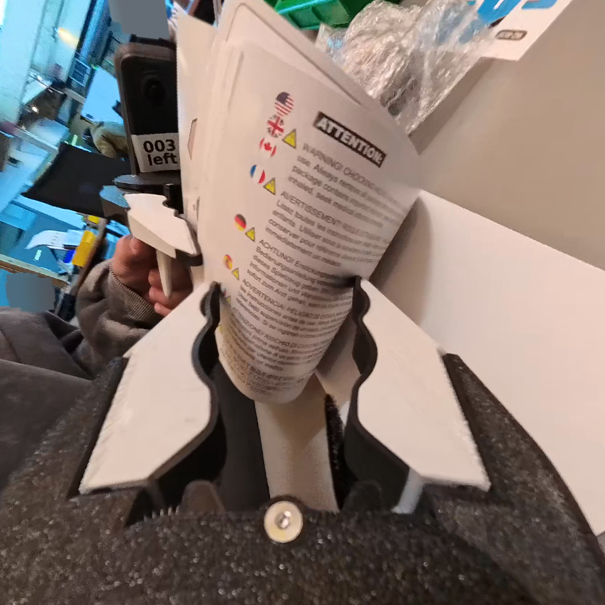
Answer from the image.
Question: Estimate the depth separation of the point at column 505, row 154 relative to the point at column 390, row 329. Answer in a sentence.
Answer: It's 6.7 cm deeper.

Question: Tell me the distance from the viewpoint to the point at column 159, row 58. Tell me briefly.
Answer: Depth: 21.7 cm.

Question: How far into the scene is the point at column 96, row 404, counting from the camera? Tell me briefly.
Answer: Around 7.3 cm.

Question: How much distance separates the camera from the point at column 342, row 283? Tell me briefly.
Answer: Estimated at 13.9 cm.

